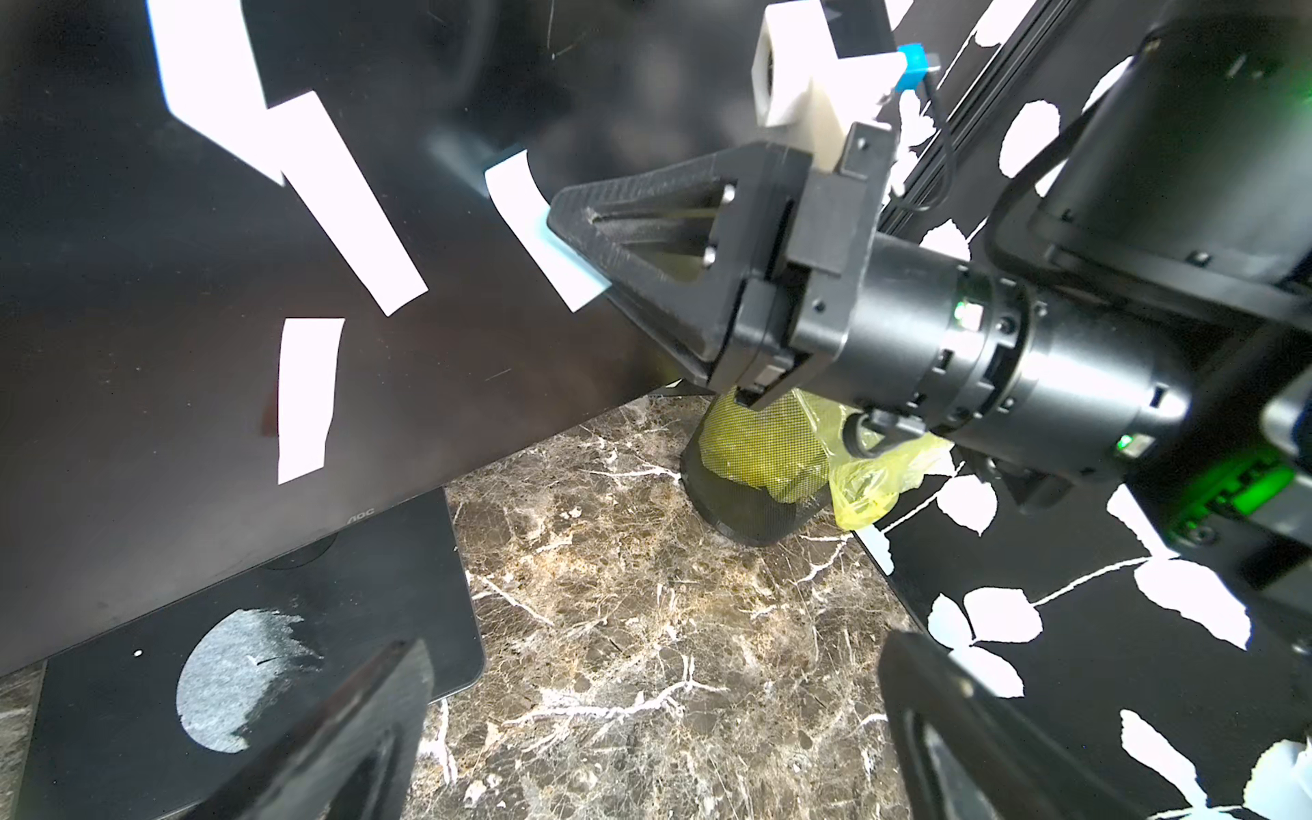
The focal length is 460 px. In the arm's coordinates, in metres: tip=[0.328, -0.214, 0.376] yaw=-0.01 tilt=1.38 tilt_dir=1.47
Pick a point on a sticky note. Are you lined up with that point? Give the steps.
Sticky note: pixel (528, 227)
Going straight down, the gripper lands: below the picture
Error right in the picture: about -0.058 m
Error up in the picture: about 0.150 m
Picture right, in the arm's axes = (cos(yaw), sin(yaw)) = (cos(-0.01), sin(-0.01)) = (1.000, -0.010)
Picture up, in the arm's axes = (-sin(yaw), cos(yaw)) = (0.010, 1.000)
Move = error right * picture right + error up * picture up = -0.058 * (1.000, -0.010) + 0.150 * (0.010, 1.000) = (-0.057, 0.151) m
Goal = tip + move = (0.328, -0.214) + (-0.057, 0.151) = (0.271, -0.063) m
Distance to move = sqrt((-0.057)^2 + 0.151^2) = 0.161 m
Lined up (within 0.02 m)? 0.161 >= 0.02, so no
